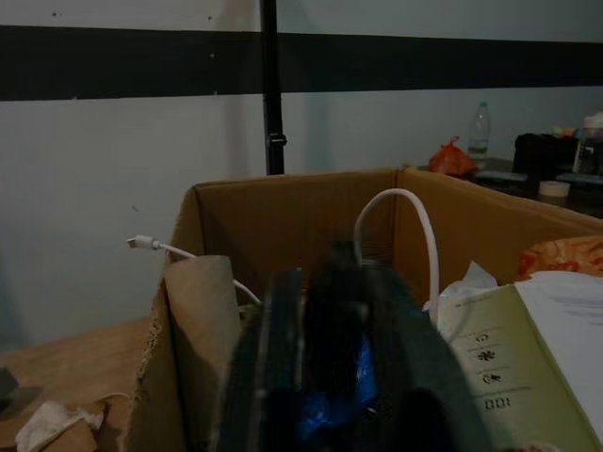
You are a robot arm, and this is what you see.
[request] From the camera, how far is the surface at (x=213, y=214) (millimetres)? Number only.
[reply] 423
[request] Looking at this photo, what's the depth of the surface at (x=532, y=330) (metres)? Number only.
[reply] 0.161
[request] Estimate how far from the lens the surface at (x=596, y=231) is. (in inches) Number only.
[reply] 9.2
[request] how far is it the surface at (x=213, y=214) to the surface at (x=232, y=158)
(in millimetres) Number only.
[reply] 491
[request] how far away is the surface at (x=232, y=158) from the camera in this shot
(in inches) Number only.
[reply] 35.1
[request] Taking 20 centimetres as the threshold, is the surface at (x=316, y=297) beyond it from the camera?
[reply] No
